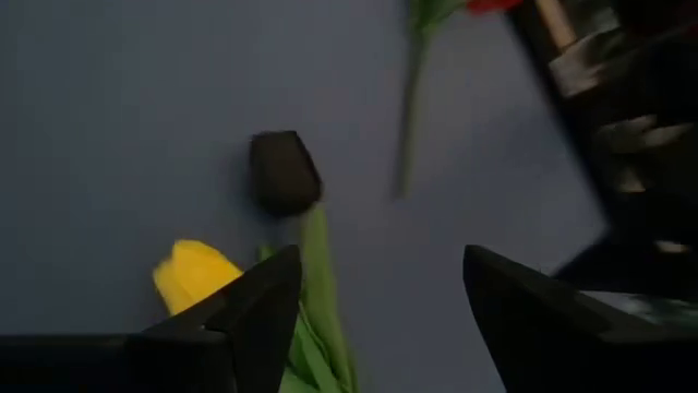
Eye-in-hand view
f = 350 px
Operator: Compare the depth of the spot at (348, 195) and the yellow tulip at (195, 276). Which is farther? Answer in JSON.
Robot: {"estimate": "spot at (348, 195)"}
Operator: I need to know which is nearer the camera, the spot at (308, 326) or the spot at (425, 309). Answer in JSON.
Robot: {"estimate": "spot at (308, 326)"}
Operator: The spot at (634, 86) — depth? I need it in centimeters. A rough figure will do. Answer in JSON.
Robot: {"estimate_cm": 40}
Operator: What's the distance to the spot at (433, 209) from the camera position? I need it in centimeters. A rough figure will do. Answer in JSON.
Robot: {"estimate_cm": 27}
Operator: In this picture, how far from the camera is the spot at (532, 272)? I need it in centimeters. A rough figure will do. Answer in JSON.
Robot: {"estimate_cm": 8}
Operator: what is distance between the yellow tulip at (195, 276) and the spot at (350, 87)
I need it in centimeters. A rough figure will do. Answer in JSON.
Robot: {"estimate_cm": 17}
